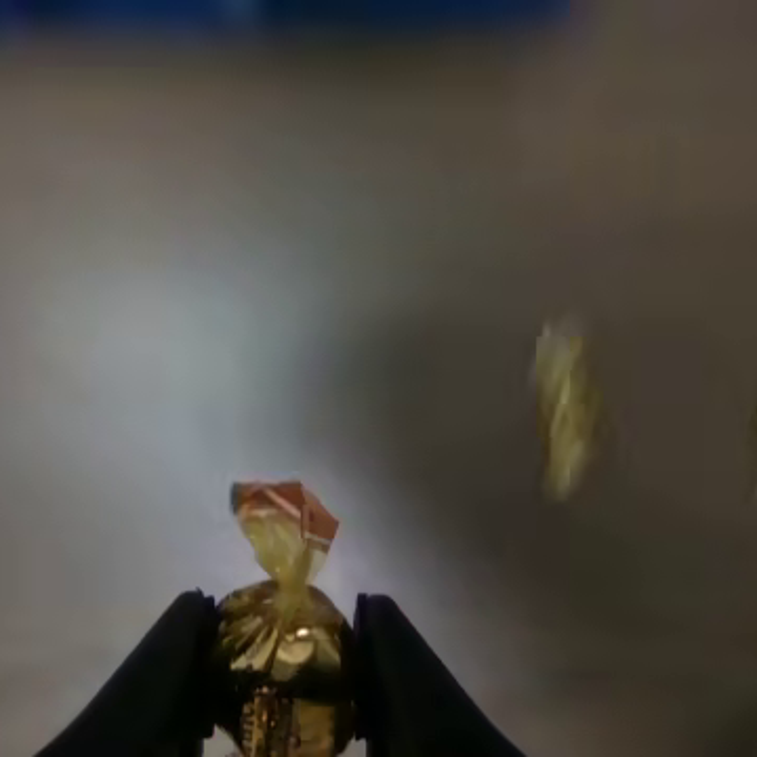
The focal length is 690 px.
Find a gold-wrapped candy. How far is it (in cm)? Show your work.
Pixel: (284, 713)
Edge pixels: (222, 621), (344, 618)
Apparent size = √((344 − 222)² + (621 − 618)²) = 122 px
Actual size ≈ 1.5 cm
Distance from the camera = focal length × actual size / apparent size = 690 × 1.5 / 122 = 8.5 cm
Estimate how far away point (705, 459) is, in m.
0.25
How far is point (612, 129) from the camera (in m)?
0.24
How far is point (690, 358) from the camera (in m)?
0.24
